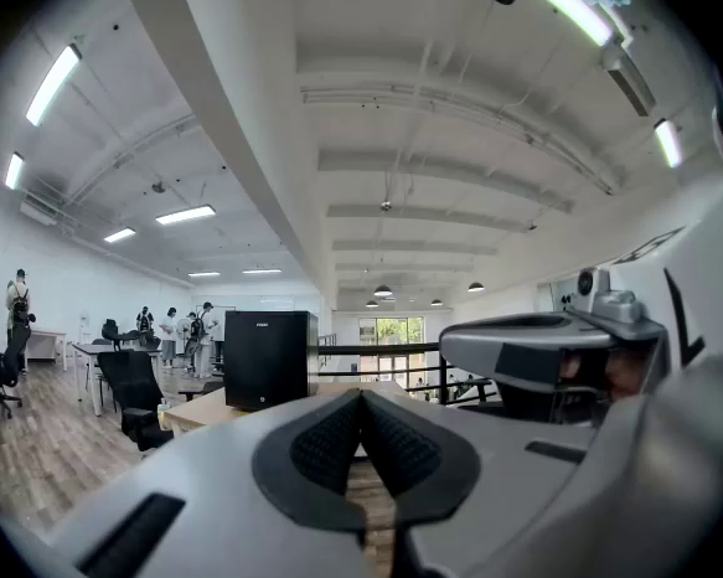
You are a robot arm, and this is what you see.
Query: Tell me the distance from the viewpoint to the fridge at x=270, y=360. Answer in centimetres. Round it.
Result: 79 centimetres from the camera.
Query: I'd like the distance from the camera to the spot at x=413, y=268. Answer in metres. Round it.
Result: Roughly 6.18 metres from the viewpoint.
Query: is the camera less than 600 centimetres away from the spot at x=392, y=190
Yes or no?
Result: Yes
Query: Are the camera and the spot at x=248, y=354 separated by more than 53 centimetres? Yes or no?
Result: Yes
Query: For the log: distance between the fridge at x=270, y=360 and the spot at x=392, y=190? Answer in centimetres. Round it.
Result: My estimate is 355 centimetres.
